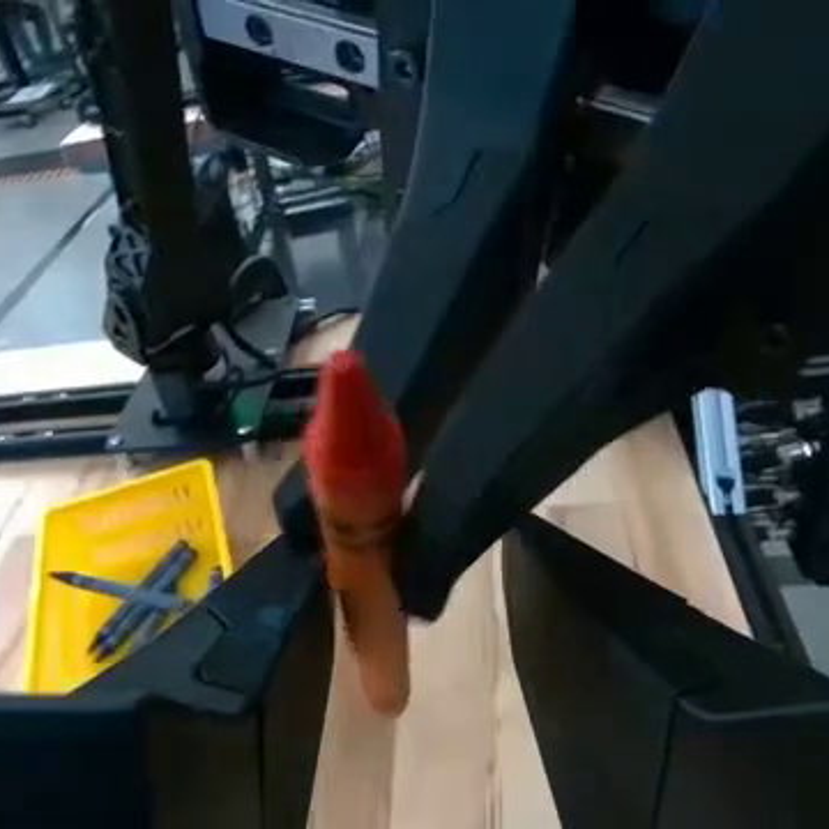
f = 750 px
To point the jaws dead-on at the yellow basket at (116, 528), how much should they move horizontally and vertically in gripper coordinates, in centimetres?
You'd move 17.1 centimetres to the left and 17.8 centimetres down.
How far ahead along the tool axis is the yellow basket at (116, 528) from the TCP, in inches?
13.3 inches more.
